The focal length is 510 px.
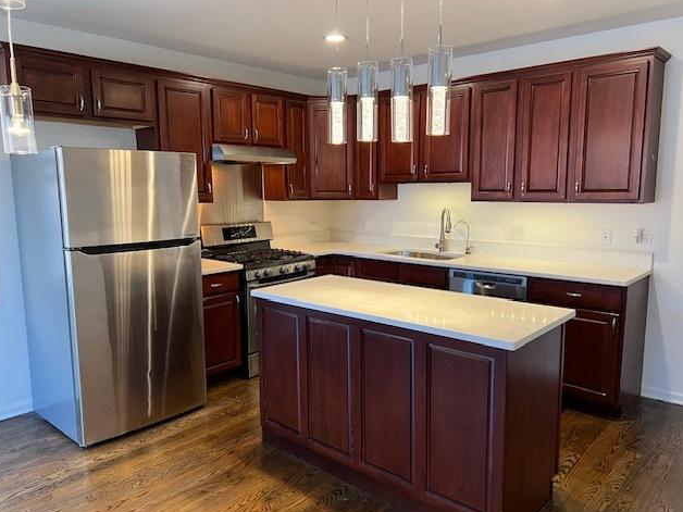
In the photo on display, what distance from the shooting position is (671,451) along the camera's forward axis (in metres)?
2.86

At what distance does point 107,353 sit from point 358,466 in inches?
62.5

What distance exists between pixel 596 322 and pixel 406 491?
5.65 feet

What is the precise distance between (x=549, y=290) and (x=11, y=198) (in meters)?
3.57

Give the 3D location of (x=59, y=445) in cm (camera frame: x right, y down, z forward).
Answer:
(-166, 112, 302)

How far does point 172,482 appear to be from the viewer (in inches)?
103

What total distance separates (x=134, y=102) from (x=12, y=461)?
232cm

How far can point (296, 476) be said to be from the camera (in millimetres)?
2658

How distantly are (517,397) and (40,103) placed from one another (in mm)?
3079

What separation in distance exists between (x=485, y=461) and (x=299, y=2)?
2551mm

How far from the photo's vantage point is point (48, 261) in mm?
2967

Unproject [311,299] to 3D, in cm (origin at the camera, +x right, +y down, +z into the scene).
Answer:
(-15, 22, 256)

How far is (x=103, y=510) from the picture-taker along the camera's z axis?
7.82 feet

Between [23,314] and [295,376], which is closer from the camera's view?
[295,376]

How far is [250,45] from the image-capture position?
12.6 feet

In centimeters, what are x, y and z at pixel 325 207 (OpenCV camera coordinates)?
(-17, -52, 543)

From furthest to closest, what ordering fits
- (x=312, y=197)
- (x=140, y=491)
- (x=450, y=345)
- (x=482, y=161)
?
(x=312, y=197), (x=482, y=161), (x=140, y=491), (x=450, y=345)

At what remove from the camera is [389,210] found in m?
4.99

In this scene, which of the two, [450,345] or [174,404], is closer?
[450,345]

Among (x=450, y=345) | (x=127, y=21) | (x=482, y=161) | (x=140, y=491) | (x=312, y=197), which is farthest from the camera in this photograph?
(x=312, y=197)

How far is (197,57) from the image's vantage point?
4.16 m

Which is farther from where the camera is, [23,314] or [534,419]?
[23,314]

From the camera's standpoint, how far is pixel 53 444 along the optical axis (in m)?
3.03
